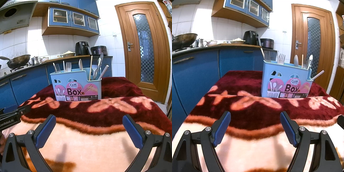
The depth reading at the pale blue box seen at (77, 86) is 275 millimeters.
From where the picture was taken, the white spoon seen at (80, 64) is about 297 millimeters away.
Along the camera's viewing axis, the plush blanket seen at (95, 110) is 220 millimeters out.
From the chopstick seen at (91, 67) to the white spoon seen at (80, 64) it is 40 millimeters.
